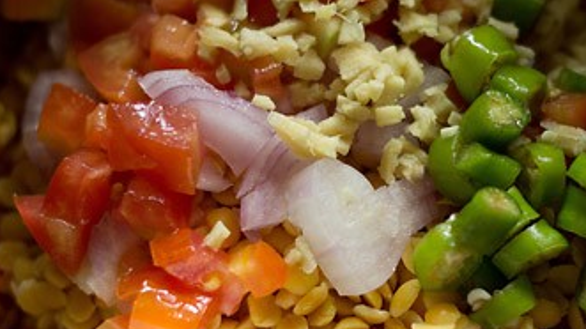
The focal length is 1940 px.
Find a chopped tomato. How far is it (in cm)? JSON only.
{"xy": [69, 207], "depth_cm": 26.0}
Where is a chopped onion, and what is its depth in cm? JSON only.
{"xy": [354, 221], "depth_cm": 25.3}
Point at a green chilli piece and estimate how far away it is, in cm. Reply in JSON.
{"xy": [477, 57], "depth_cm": 26.1}
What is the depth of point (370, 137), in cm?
26.2
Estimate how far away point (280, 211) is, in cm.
25.7
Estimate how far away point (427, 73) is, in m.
0.267
